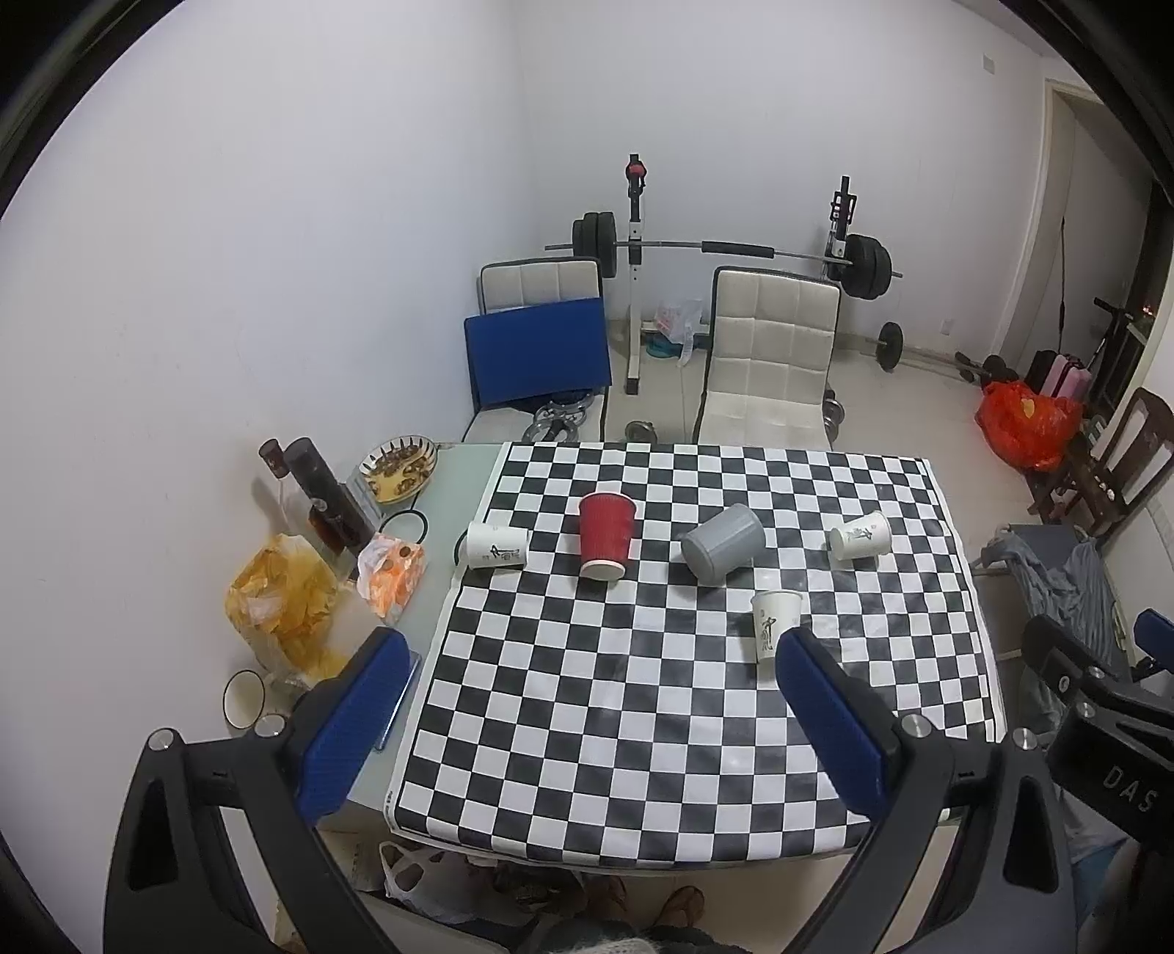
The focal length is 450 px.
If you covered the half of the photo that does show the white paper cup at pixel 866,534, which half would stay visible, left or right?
Left
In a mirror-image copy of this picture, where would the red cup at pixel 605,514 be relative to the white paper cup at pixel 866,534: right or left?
Right
